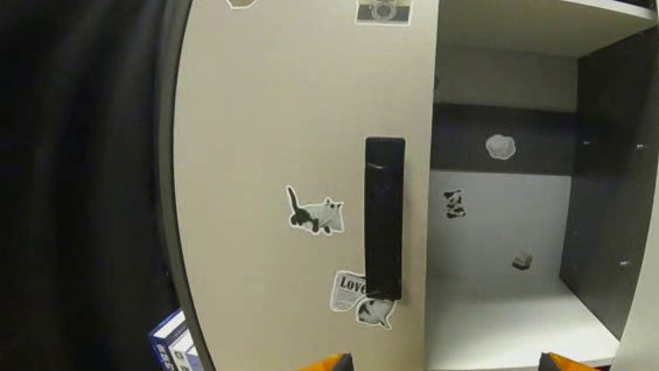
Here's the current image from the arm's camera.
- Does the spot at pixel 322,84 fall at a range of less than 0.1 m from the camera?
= No
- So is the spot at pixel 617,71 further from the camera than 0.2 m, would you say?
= Yes
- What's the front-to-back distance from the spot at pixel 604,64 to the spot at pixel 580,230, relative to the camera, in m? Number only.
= 0.085
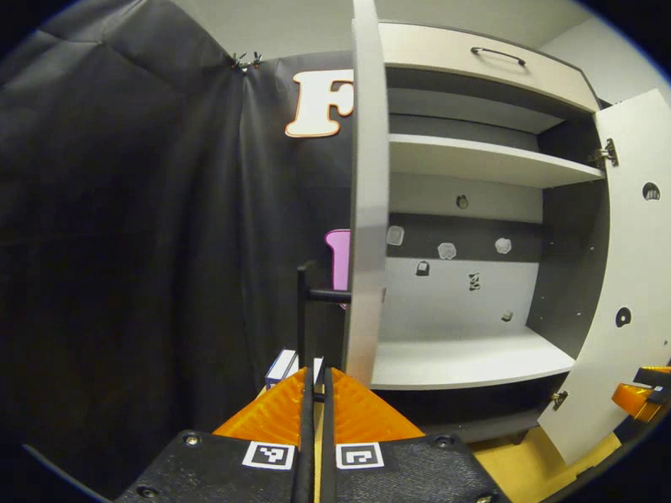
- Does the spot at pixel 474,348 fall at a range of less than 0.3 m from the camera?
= No
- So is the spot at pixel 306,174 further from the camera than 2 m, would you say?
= No
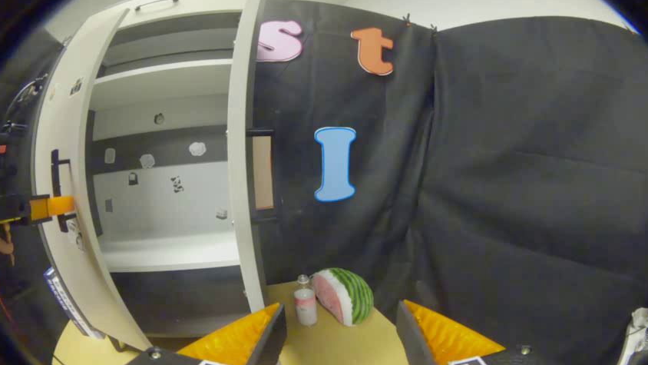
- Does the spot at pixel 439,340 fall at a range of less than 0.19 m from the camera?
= Yes
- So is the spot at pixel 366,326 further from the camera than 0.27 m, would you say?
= Yes
